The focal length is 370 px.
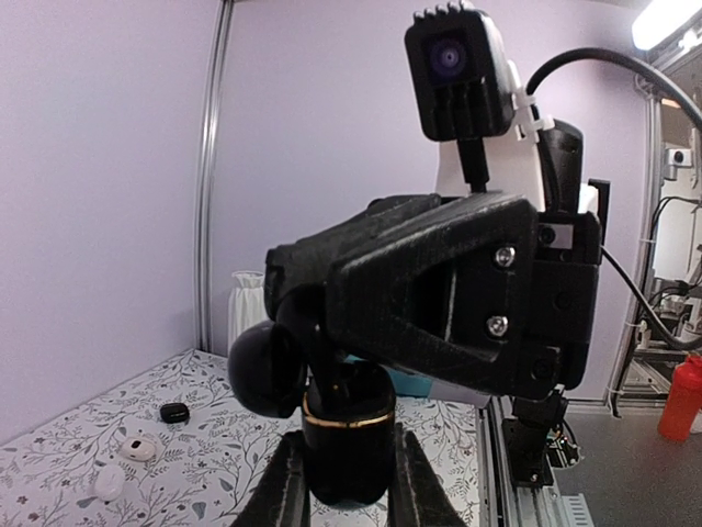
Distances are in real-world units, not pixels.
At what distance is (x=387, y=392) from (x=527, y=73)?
31.22 inches

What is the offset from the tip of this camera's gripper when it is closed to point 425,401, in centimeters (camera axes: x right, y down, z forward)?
(16.2, 24.7, 64.0)

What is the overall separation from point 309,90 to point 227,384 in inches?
26.50

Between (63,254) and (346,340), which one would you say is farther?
(63,254)

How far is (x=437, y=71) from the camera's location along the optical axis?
12.7cm

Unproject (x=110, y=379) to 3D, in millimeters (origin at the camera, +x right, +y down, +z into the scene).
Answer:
(-486, 247, 634)

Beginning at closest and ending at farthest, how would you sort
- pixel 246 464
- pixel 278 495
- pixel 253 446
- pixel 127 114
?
pixel 278 495
pixel 246 464
pixel 253 446
pixel 127 114

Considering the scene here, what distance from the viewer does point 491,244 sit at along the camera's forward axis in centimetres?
10.5

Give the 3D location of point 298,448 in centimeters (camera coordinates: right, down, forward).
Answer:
(-1.2, 4.6, 8.3)

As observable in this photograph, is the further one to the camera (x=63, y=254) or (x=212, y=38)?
(x=212, y=38)

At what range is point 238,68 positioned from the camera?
2.734ft

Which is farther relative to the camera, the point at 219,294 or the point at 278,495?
the point at 219,294

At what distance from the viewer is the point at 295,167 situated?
2.695 ft

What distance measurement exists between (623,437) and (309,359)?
2.599 ft

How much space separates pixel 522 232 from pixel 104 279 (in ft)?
2.41

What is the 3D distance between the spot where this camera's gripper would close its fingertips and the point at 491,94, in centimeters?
12.4

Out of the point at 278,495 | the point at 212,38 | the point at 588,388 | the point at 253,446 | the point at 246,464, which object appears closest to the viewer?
the point at 278,495

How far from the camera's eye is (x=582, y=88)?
2.040ft

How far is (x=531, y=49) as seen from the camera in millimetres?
640

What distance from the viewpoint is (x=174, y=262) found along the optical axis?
82.7 cm

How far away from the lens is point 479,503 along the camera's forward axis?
42.8 cm

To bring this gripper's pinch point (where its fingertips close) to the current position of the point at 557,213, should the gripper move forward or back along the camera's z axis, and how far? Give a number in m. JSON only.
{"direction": "forward", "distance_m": 0.029}

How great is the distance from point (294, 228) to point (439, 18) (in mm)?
739

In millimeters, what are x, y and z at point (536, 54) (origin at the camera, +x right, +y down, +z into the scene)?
(399, -429, 639)

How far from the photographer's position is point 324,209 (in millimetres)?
814

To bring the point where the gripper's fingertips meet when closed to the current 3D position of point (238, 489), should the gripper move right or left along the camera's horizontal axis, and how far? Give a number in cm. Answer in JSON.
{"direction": "left", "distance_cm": 15.2}

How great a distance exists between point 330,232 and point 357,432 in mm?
48
